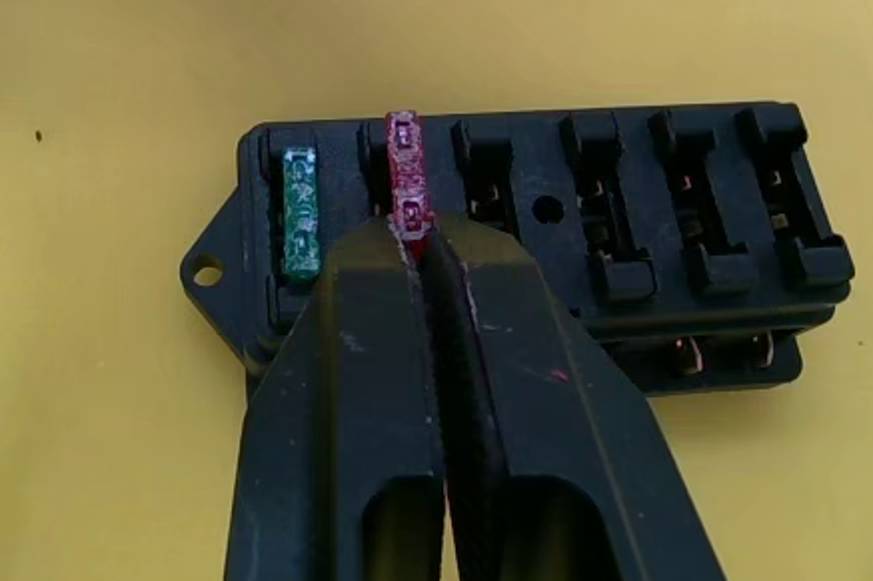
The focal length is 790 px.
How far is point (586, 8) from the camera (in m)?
0.167
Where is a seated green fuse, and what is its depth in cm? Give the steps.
Location: (298, 208)
Opposite edges: (301, 146), (301, 282)
Size in pixels = 282 - 146 = 136 px
Physical size ≈ 2.1 cm
Depth = focal length * physical size / size in pixels = 790 * 2.1 / 136 = 12.2 cm
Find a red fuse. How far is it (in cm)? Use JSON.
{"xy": [404, 170], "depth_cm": 10.8}
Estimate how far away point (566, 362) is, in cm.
6.7
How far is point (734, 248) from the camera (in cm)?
12.6
